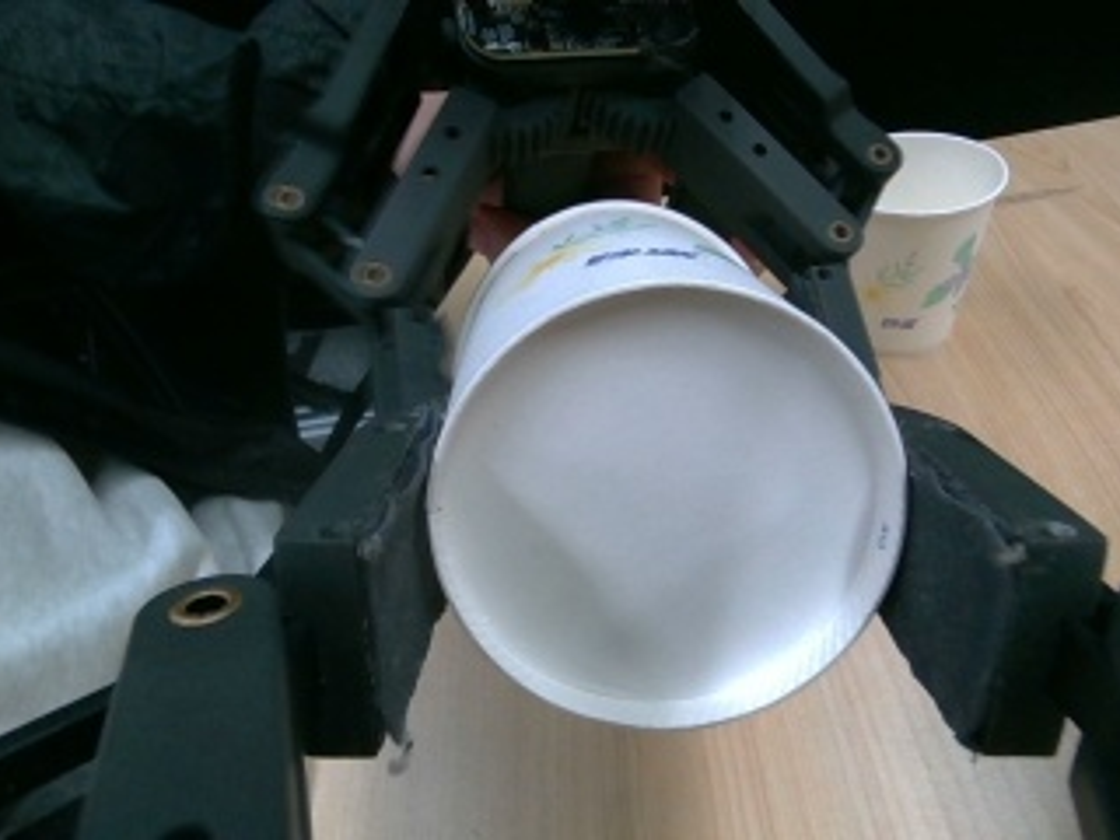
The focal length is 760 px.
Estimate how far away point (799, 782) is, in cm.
22.9
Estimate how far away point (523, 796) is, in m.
0.240
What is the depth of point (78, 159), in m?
0.280
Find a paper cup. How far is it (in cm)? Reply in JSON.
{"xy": [666, 495], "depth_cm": 8.3}
